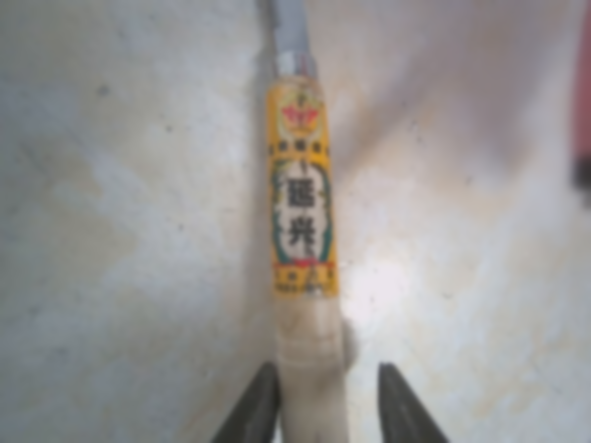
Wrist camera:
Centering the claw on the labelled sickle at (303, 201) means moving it 6 mm left and 58 mm up.
